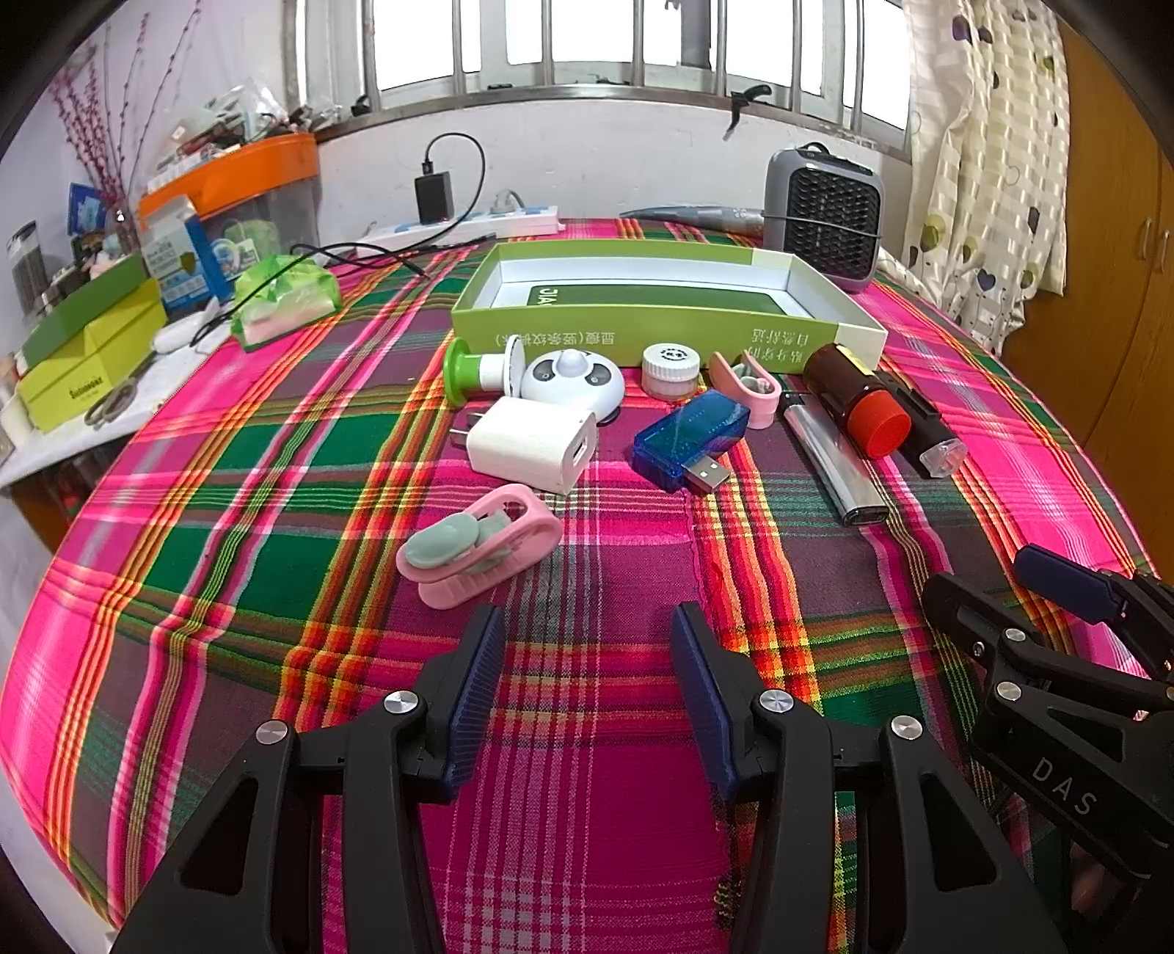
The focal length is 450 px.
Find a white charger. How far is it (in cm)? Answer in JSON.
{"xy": [540, 445], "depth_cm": 15.3}
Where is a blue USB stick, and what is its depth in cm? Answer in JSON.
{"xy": [674, 452], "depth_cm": 15.8}
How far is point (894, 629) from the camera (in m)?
0.118
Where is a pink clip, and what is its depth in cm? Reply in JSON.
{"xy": [536, 531], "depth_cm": 13.2}
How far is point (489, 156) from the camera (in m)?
0.540
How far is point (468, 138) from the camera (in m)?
0.513
